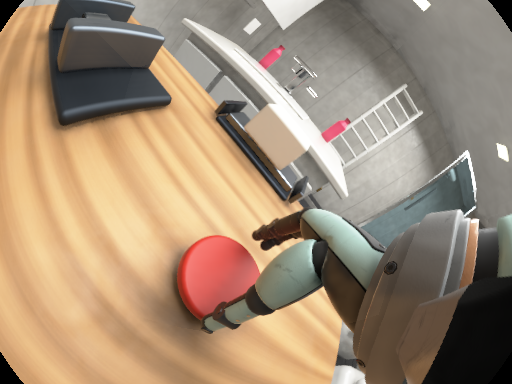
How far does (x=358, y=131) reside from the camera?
7.799ft

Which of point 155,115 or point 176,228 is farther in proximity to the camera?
point 155,115

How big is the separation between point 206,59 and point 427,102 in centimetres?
316.8

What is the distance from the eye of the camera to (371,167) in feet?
8.236

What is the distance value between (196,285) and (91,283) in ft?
0.291

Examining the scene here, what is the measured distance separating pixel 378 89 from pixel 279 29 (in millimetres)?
1810

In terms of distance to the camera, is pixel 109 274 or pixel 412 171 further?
pixel 412 171

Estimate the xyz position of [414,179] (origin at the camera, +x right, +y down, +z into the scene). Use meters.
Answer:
(2.683, -0.212, 2.246)

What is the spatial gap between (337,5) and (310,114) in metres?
2.037

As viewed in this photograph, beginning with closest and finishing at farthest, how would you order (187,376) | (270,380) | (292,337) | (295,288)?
(295,288) → (187,376) → (270,380) → (292,337)

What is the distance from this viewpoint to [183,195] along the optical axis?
0.201m

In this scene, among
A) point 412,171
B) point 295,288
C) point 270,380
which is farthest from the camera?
point 412,171

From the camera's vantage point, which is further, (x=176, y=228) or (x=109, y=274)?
(x=176, y=228)

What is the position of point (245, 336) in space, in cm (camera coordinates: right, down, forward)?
(-1.1, 15.7, 15.4)

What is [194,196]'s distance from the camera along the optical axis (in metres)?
0.212

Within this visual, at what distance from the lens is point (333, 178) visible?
2.286ft

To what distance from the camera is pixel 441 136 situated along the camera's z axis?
5.748 ft

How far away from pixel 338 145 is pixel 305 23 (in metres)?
2.091

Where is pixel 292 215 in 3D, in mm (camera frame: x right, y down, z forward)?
(26, 17, 129)

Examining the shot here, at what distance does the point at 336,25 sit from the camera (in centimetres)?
173.9

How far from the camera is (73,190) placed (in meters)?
0.105

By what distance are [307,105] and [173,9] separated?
7.355ft

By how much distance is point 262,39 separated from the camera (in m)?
2.238
